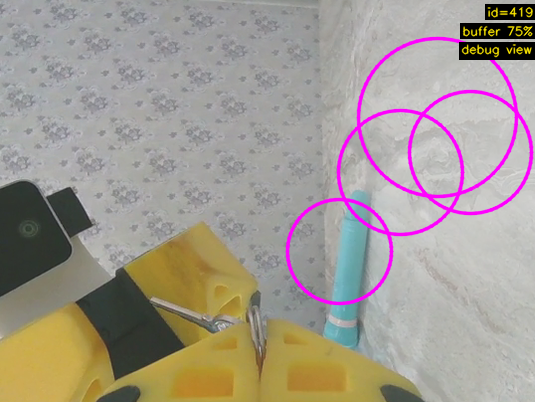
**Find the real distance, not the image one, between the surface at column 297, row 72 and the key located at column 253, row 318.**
68.7 centimetres

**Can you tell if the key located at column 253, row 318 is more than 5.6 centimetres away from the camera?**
yep

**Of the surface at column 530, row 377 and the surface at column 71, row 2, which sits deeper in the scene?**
the surface at column 71, row 2

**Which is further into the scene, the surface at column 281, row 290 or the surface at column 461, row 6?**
the surface at column 281, row 290

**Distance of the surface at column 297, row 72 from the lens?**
72.1 centimetres

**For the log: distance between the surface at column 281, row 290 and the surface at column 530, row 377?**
45.5 centimetres

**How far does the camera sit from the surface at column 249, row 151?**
69.7 centimetres

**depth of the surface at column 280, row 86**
71.6 centimetres

